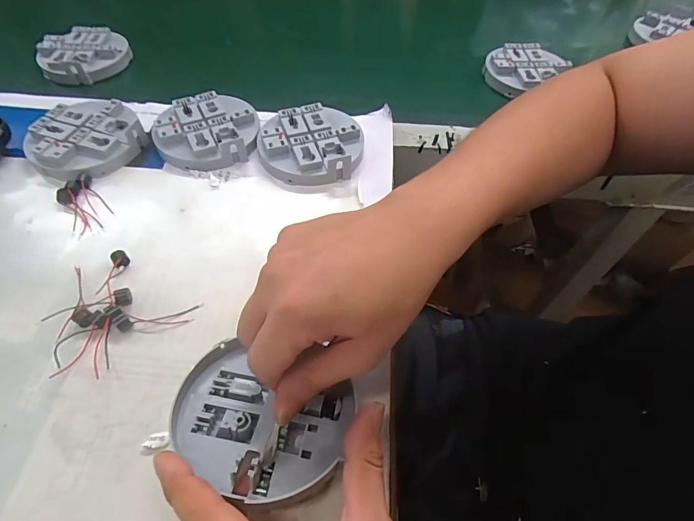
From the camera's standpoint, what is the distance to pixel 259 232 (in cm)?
35.5

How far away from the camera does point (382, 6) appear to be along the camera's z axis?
0.749 m

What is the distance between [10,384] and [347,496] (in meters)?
0.238

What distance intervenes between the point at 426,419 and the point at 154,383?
0.248 m

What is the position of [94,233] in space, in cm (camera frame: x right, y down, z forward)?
(-21.3, -2.2, 34.0)

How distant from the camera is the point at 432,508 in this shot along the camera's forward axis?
1.157ft

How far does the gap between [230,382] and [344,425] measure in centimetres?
7.7

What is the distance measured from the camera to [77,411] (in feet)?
0.839

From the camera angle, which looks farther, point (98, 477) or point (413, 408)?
point (413, 408)

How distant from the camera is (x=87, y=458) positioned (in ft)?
0.789

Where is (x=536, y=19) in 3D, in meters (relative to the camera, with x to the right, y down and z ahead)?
(0.345, -0.440, 0.756)

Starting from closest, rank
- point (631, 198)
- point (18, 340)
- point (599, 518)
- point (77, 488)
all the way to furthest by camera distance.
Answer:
point (77, 488) → point (18, 340) → point (599, 518) → point (631, 198)

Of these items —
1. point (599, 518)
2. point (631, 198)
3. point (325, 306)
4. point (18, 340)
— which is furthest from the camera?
point (631, 198)

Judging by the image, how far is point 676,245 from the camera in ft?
3.447

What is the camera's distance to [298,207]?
370 millimetres

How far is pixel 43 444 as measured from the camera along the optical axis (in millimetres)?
244

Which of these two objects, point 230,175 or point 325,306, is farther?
point 230,175

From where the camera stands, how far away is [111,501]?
0.228m

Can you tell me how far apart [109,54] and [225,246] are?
33.9 cm

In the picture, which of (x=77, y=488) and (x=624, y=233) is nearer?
(x=77, y=488)

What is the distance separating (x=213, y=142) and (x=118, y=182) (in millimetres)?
95

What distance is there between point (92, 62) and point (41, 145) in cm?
17.8

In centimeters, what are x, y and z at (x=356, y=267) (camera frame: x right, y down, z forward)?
(0.4, 0.3, 20.0)
